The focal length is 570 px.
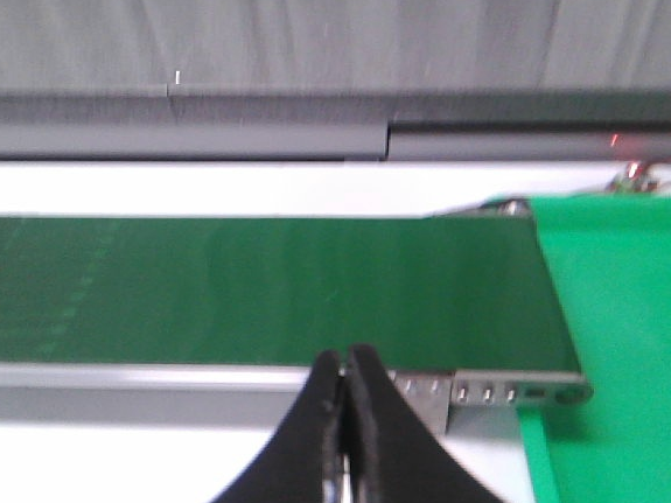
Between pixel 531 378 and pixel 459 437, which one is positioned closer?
pixel 531 378

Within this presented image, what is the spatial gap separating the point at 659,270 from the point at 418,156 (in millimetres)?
260

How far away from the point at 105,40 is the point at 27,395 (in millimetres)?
394

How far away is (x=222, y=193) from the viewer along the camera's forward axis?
1.962 ft

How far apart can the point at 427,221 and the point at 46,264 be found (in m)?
0.28

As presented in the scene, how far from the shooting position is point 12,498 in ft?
1.22

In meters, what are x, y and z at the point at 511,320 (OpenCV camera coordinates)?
(0.113, 0.044, 0.371)

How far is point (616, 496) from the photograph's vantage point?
1.162 ft

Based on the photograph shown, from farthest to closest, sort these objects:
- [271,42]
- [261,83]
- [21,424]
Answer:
[271,42], [261,83], [21,424]

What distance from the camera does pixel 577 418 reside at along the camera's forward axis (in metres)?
0.39

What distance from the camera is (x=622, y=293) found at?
47.1 centimetres

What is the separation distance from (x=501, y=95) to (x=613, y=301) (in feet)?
0.72

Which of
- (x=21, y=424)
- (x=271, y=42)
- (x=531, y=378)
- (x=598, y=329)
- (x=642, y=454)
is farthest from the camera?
(x=271, y=42)

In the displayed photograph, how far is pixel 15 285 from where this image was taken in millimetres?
408

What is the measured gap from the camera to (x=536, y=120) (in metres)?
0.57

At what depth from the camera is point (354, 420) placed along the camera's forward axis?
0.289ft

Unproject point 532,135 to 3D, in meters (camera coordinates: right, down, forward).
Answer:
(0.208, -0.122, 0.603)

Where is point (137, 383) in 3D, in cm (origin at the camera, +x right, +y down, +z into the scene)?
(-12.4, 8.2, 36.4)

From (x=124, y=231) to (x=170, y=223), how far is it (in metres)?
0.04

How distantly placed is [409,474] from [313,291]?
0.33 meters

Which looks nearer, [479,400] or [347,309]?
[479,400]

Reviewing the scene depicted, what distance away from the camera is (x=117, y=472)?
1.249 feet

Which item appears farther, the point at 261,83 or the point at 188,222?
the point at 261,83
